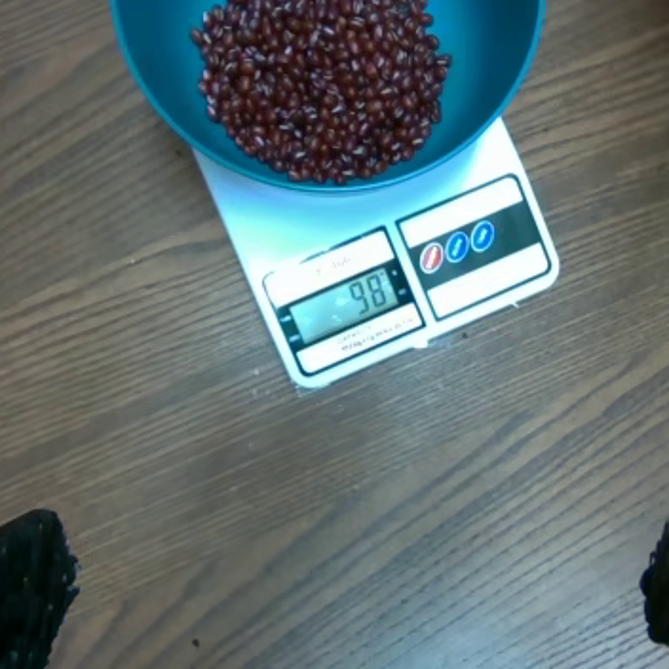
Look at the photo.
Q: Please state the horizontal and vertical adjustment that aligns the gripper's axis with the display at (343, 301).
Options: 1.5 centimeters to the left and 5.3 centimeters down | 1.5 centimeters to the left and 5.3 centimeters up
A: 1.5 centimeters to the left and 5.3 centimeters down
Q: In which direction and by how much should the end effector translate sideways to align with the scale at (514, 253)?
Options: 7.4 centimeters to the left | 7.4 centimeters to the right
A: 7.4 centimeters to the right
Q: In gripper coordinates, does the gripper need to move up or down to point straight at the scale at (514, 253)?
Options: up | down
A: down
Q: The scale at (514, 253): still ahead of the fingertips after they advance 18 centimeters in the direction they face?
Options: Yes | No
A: Yes
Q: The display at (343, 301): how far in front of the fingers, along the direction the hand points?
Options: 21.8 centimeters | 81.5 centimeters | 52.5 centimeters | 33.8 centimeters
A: 21.8 centimeters
